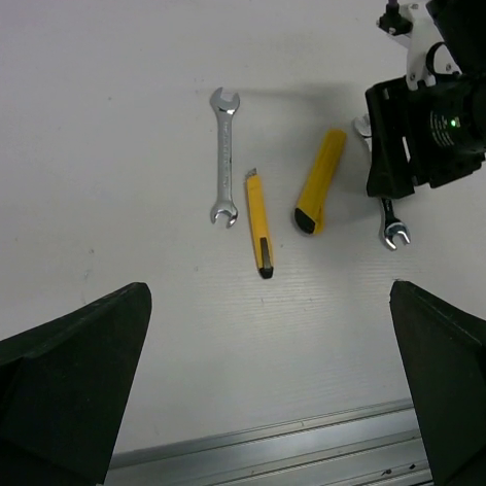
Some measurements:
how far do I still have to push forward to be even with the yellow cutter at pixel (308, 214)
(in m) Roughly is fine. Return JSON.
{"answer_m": 0.19}
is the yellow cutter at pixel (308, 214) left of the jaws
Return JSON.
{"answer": false}
